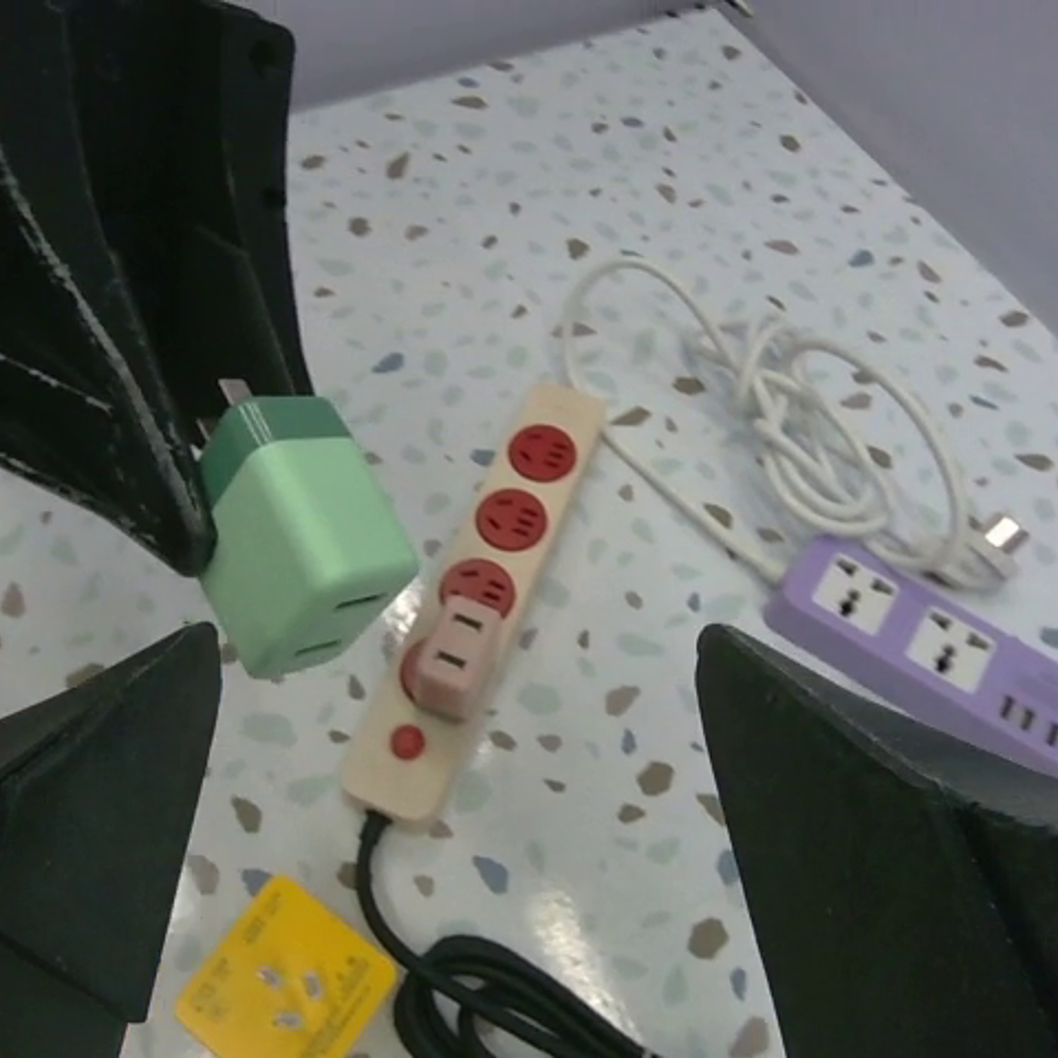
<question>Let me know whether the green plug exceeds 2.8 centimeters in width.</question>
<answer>yes</answer>
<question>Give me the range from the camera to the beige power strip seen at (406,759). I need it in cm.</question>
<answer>approx. 38 centimeters</answer>
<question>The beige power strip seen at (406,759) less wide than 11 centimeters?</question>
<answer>yes</answer>
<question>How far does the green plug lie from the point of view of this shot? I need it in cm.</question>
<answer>approx. 16 centimeters</answer>
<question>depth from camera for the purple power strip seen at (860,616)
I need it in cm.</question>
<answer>approx. 42 centimeters</answer>
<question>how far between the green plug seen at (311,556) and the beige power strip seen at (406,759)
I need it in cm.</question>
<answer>approx. 24 centimeters</answer>
